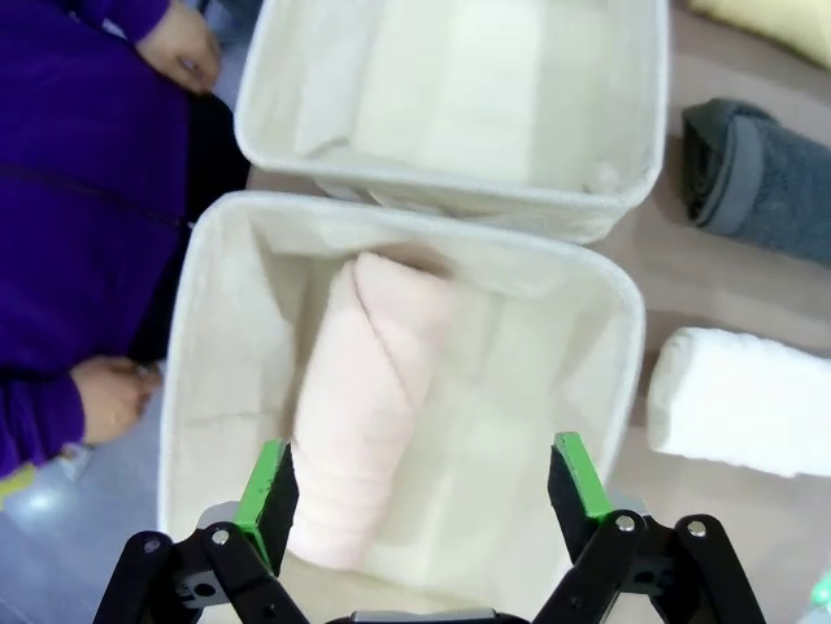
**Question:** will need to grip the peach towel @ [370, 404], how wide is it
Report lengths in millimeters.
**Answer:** 75

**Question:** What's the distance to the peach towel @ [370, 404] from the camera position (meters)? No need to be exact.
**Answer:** 0.27

